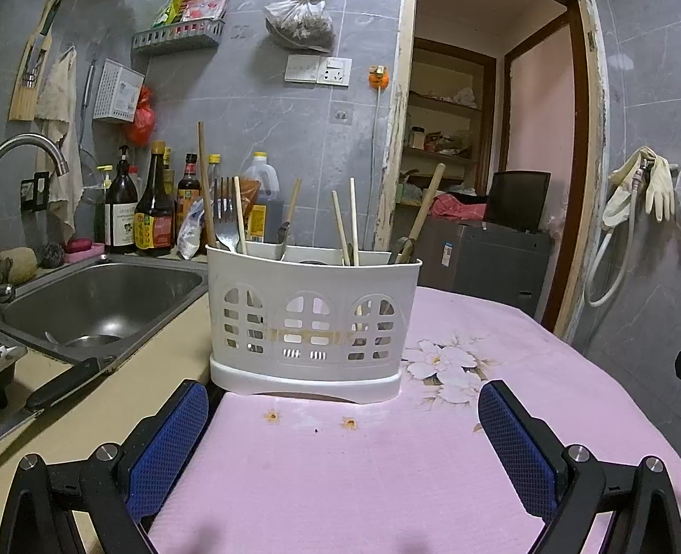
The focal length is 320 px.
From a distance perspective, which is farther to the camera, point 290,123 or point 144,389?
point 290,123

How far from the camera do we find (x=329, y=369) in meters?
0.267

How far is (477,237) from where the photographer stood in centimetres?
120.5

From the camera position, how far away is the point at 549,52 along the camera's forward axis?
3.704 ft

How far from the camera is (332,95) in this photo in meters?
0.756

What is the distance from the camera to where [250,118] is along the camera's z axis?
2.530ft

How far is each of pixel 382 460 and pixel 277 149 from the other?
77.8cm

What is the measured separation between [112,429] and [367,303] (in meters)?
0.226

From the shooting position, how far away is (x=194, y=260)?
66.2cm

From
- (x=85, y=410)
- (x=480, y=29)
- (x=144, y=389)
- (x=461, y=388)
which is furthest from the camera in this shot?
(x=480, y=29)

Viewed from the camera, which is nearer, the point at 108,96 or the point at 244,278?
the point at 244,278

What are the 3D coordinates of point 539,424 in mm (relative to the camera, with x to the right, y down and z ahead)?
(57, 41, 72)

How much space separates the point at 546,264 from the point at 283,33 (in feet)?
4.489

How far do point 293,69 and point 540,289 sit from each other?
4.371 ft

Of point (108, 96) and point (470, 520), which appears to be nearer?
point (470, 520)

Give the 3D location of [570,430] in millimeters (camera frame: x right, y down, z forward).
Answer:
(231, 150, 236)

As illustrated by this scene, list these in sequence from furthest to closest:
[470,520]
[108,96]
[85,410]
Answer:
[108,96] > [85,410] > [470,520]

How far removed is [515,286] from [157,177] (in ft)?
4.527

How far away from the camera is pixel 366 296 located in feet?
0.830

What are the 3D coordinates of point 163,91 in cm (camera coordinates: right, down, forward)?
(-52.4, -55.6, 73.9)

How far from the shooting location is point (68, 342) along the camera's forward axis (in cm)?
43.8

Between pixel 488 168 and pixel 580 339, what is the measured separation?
138.3cm

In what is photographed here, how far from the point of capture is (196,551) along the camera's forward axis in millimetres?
111
